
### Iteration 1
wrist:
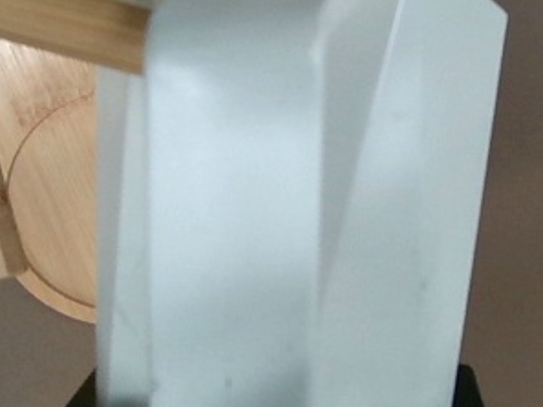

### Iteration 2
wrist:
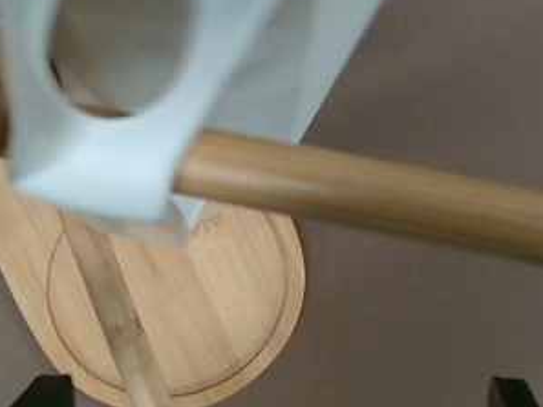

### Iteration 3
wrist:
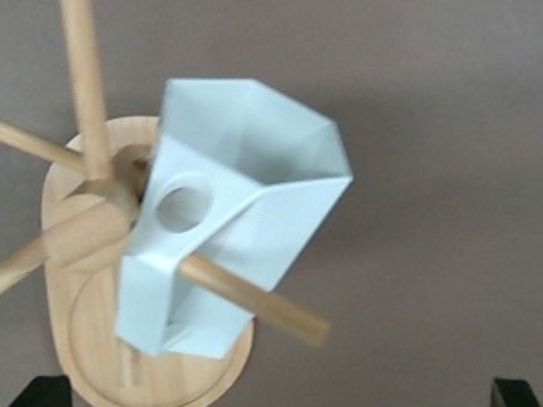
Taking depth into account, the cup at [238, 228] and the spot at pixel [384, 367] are 32.1 cm apart.
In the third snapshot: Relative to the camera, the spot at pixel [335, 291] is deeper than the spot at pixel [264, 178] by 26.7 cm.
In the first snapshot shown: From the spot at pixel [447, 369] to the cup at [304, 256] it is 5.2 cm.
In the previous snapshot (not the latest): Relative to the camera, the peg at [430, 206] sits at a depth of 8.8 cm.
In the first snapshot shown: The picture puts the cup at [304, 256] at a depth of 10.9 cm.
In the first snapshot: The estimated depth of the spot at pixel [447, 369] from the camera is 14.3 cm.
